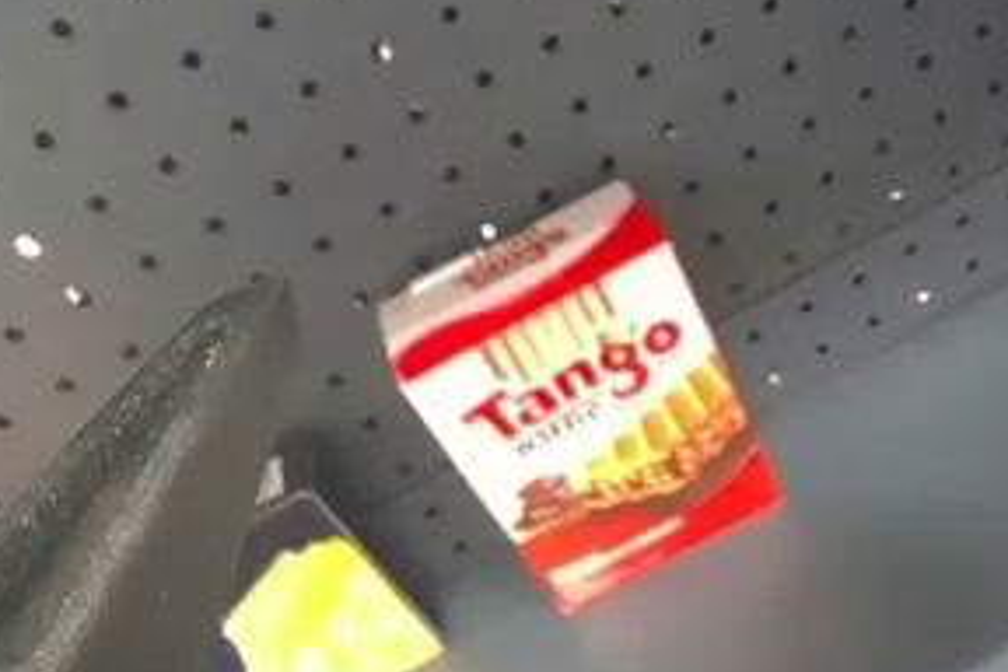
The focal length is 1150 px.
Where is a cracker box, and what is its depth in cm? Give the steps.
Pixel: (565, 379)
Edges: (457, 464), (713, 336)
Size in the image = sqrt((713 - 457)**2 + (464 - 336)**2) = 286 px
Real size ~ 9.6 cm
Distance from the camera = focal length * real size / size in the image = 1150 * 9.6 / 286 = 38.6 cm
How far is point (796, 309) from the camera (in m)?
0.460
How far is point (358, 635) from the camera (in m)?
0.430
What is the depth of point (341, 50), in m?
0.342
